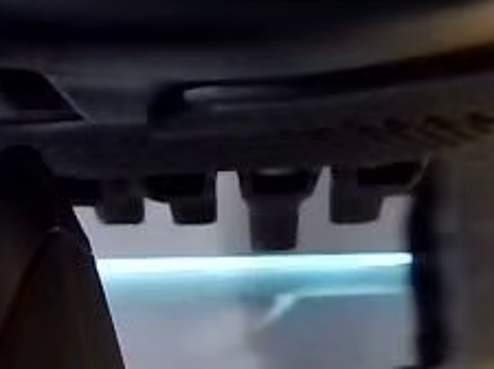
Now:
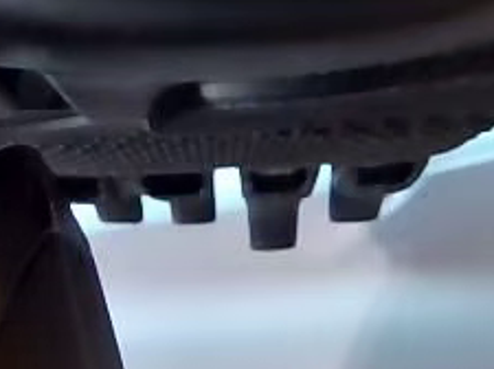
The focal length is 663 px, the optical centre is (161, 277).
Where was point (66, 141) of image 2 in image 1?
on the gripper
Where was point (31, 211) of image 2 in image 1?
on the gripper
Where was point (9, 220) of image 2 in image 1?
on the gripper
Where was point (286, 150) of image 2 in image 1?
on the gripper
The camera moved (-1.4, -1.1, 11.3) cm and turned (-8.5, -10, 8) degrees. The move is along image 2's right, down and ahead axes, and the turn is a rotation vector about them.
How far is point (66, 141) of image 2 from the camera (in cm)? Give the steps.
In image 1: it moves with the camera, so can't triangulate
Depth by eye ≈ 7.8 cm
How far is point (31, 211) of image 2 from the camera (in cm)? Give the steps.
In image 1: it moves with the camera, so can't triangulate
Depth by eye ≈ 7.1 cm
